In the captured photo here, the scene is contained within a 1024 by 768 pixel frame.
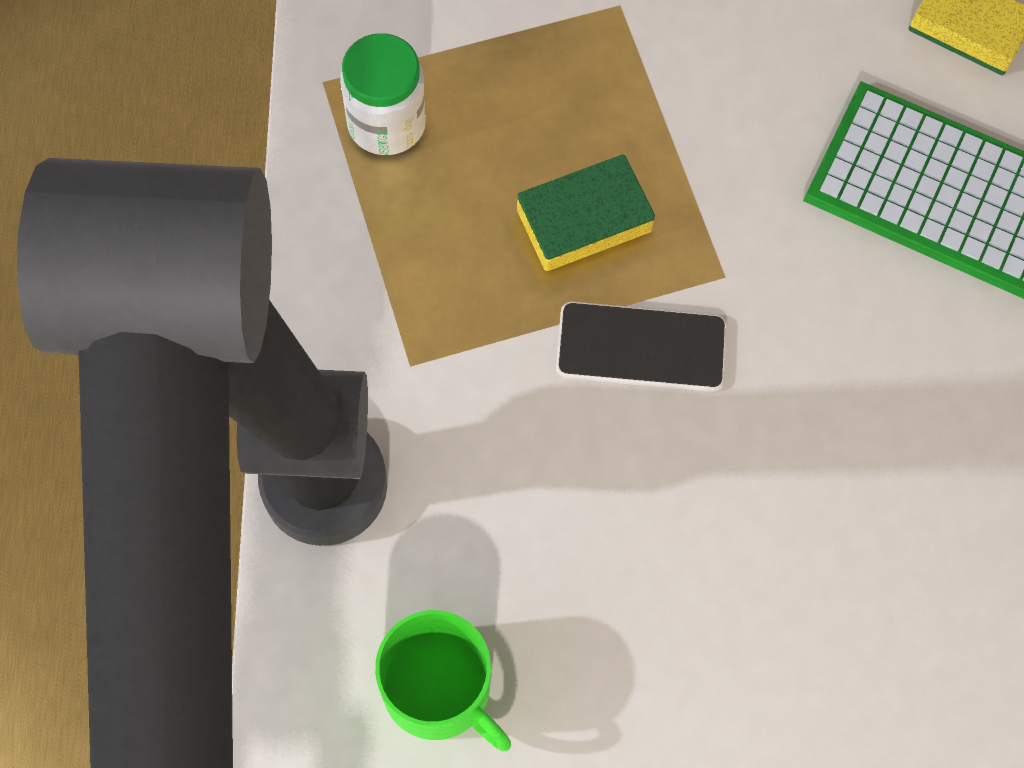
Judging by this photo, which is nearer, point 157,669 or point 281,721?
point 157,669

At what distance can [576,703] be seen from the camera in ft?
4.088

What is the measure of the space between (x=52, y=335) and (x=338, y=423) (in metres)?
0.492

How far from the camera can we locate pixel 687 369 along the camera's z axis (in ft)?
4.378

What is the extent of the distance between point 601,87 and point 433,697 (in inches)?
22.44

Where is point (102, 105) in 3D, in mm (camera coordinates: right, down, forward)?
(-584, -397, 2249)

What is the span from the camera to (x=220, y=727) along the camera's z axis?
659mm

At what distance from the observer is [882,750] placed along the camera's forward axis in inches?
48.75

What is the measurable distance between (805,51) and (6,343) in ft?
3.907

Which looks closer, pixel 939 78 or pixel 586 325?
pixel 586 325

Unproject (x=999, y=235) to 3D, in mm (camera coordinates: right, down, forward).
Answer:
(425, -129, 1374)

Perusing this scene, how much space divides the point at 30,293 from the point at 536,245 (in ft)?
2.604

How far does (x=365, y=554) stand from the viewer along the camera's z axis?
4.211 ft

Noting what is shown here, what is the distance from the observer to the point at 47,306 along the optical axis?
604 mm

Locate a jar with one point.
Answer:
(383, 94)

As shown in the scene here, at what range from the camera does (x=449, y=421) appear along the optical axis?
4.343 feet

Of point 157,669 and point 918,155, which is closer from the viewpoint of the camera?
point 157,669

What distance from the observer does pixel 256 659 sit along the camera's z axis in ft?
4.110

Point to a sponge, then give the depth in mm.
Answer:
(585,212), 1358 mm
